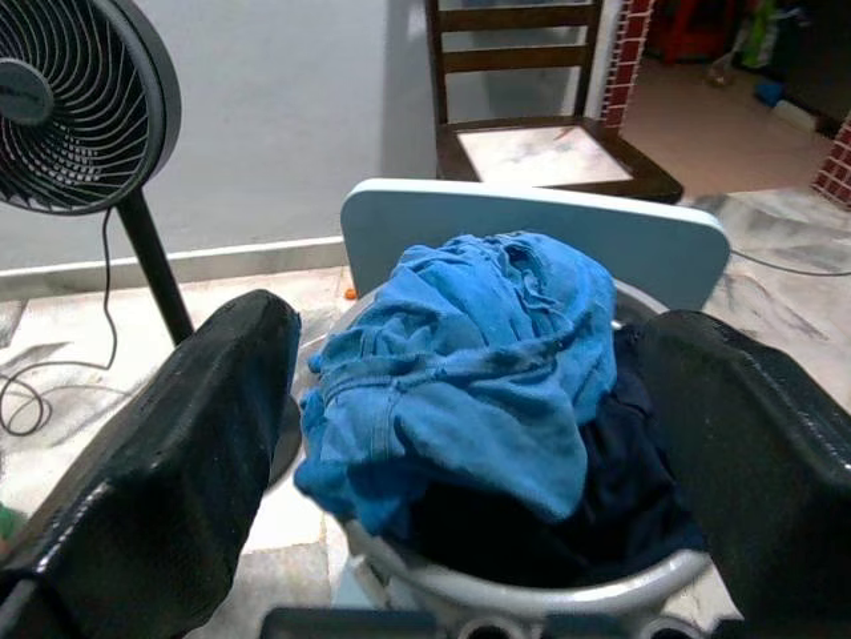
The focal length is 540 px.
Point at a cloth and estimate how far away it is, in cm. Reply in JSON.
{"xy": [466, 380], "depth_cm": 30.6}
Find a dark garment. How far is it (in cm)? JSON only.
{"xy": [630, 519], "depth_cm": 35.1}
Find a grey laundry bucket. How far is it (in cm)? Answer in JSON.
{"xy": [396, 578], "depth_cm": 30.5}
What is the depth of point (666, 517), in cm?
34.1
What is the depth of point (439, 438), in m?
0.28
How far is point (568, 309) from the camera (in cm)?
39.9
